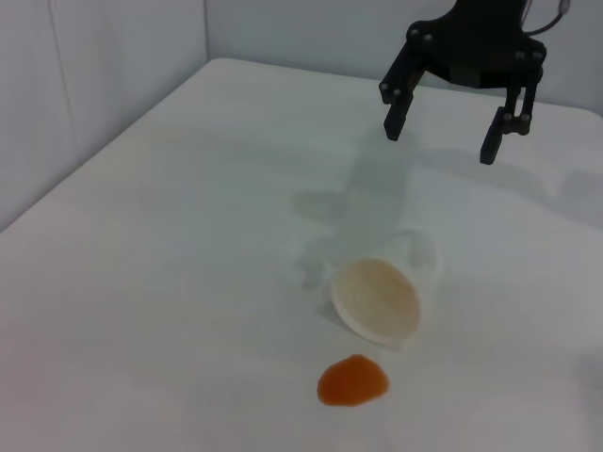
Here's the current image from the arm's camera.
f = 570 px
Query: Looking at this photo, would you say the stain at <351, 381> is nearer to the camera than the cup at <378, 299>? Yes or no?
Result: yes
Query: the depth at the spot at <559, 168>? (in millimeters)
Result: 700mm
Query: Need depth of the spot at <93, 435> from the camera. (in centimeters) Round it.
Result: 36cm
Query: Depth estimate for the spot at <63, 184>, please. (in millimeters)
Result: 600mm
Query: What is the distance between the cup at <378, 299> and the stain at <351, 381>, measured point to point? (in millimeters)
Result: 89mm
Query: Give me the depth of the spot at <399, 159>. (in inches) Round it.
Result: 27in
